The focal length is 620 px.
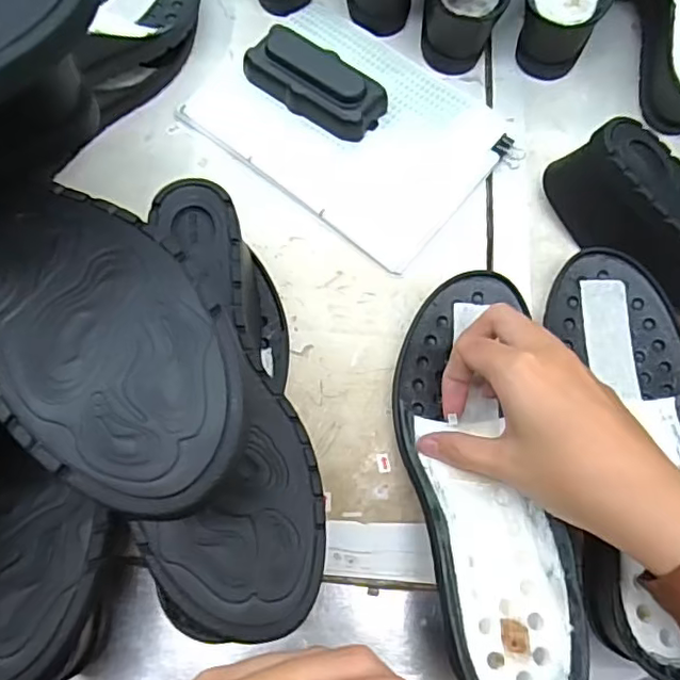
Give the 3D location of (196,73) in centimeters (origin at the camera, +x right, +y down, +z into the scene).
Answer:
(-11.1, -20.7, 47.8)

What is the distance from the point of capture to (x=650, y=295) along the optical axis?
1.353 feet

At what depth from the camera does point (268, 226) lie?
0.434m

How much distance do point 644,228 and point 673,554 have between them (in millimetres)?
226

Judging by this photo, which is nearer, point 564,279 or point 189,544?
point 189,544

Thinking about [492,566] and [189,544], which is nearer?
[189,544]

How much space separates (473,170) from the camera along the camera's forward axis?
461mm

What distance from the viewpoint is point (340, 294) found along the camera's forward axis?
42.0cm

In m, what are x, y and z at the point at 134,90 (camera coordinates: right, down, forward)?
(-0.153, -0.186, 0.458)

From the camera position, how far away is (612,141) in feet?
1.313

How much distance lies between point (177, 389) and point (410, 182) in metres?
0.283

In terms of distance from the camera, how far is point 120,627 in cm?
36.1

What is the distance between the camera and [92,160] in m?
0.445

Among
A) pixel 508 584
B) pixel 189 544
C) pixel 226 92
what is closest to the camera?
pixel 189 544

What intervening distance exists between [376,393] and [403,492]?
6.3cm

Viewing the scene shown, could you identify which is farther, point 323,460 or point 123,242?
point 323,460

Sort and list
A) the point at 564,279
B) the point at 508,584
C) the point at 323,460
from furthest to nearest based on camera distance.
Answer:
the point at 564,279 → the point at 323,460 → the point at 508,584

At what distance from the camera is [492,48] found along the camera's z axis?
1.670 feet

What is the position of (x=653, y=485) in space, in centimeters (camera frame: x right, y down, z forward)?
(13.5, 6.3, 26.5)

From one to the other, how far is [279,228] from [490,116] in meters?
0.193

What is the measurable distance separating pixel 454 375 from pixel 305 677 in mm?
211

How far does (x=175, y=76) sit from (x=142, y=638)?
39.6cm

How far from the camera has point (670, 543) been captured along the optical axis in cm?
25.8
